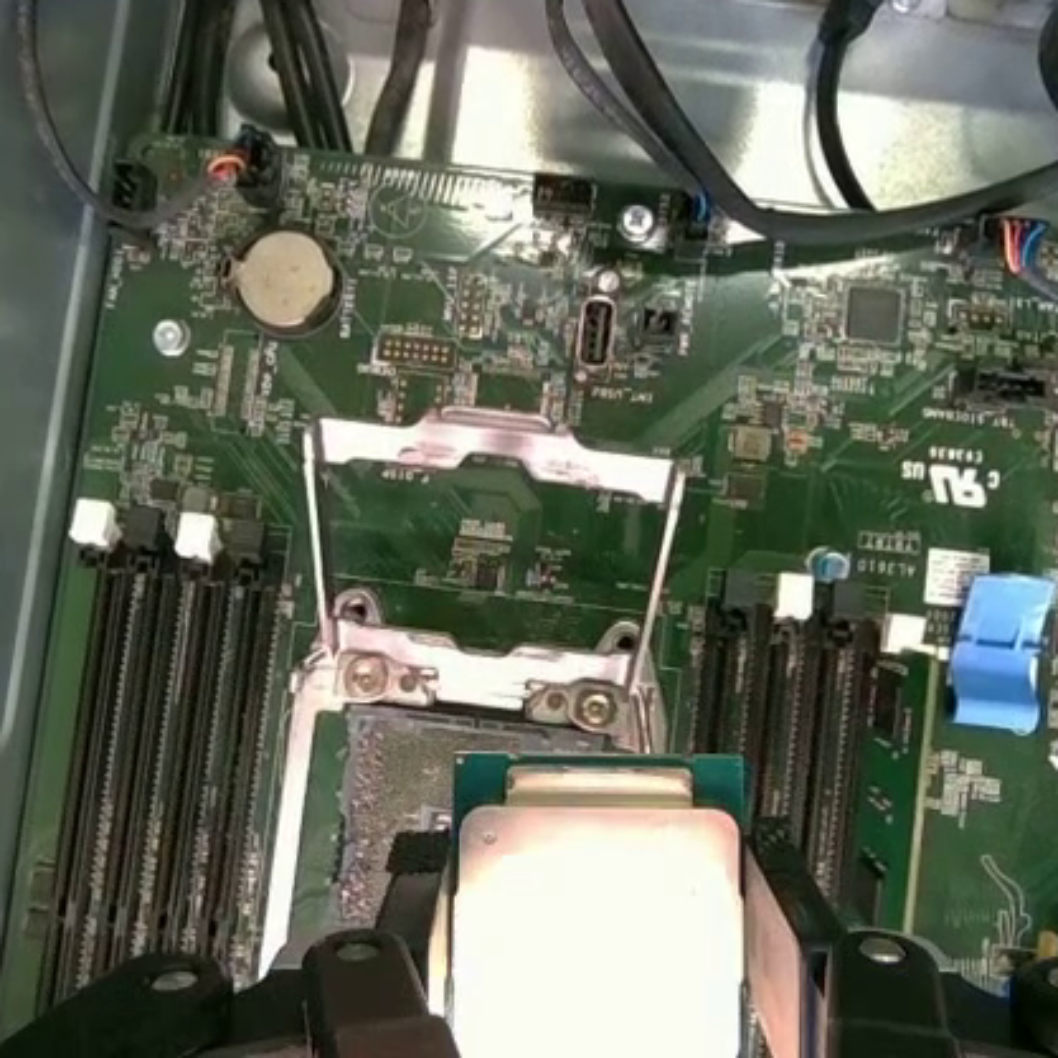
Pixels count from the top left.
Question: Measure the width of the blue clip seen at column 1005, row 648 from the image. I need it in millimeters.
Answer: About 17 mm, judging by the image.

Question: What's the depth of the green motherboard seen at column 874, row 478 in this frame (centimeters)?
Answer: 20.8 cm from the camera.

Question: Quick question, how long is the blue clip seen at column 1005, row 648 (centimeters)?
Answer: Approximately 3.1 cm.

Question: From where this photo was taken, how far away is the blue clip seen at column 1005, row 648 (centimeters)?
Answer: Maybe 20.1 cm.

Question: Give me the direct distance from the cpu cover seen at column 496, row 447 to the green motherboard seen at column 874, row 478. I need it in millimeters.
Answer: It comes to 78 mm.

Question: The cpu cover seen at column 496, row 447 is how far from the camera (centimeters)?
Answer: About 20.6 cm.

